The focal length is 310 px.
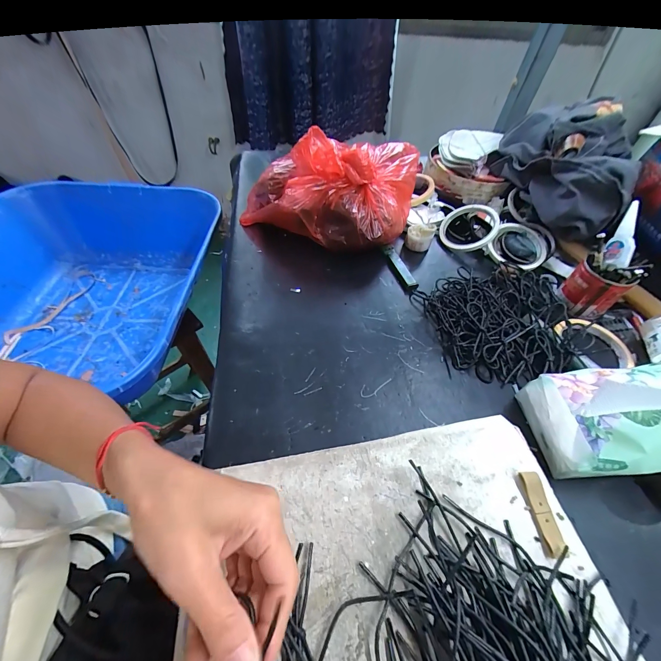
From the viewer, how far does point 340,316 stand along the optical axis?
1.348 feet

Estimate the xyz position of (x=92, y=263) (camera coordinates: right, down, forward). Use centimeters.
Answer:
(-63.5, -17.9, 81.5)

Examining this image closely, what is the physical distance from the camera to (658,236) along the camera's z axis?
416mm

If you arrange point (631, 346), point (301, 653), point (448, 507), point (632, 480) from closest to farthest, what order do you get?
point (301, 653) < point (448, 507) < point (632, 480) < point (631, 346)

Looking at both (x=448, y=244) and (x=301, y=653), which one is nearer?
(x=301, y=653)

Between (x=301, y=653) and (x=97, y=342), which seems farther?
(x=97, y=342)

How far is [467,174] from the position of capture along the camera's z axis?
57.5 cm

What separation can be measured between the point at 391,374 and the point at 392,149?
378 mm

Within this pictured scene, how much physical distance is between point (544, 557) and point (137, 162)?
1837 millimetres

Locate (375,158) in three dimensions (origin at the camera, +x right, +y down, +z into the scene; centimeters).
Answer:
(7.2, -27.5, 48.8)

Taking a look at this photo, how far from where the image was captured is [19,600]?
0.710 ft

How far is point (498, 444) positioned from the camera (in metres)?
0.292

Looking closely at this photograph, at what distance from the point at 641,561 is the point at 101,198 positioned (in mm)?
1148

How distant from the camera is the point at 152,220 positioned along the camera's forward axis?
814 mm

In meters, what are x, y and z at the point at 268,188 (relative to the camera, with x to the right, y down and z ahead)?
(-0.092, -0.211, 0.454)

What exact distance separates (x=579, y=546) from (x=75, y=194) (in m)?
1.131

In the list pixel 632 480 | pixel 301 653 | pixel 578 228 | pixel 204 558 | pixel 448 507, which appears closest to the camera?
pixel 204 558

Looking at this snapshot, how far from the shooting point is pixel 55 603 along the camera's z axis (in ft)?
0.752

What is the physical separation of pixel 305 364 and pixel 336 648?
235 mm

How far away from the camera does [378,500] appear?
25.7cm

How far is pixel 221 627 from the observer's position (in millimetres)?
144

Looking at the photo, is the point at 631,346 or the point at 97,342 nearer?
the point at 631,346

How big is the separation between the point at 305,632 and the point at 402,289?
1.250ft
